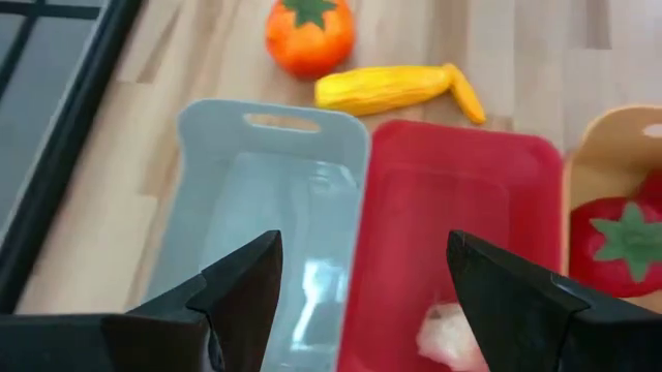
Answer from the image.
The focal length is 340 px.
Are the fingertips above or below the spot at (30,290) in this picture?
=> above
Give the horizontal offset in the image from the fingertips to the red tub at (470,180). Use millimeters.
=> right: 103 millimeters
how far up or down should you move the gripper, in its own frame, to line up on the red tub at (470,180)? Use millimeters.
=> down: 33 millimeters
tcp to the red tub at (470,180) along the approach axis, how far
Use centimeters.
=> 17.1 centimeters
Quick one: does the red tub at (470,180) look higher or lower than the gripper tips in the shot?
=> higher
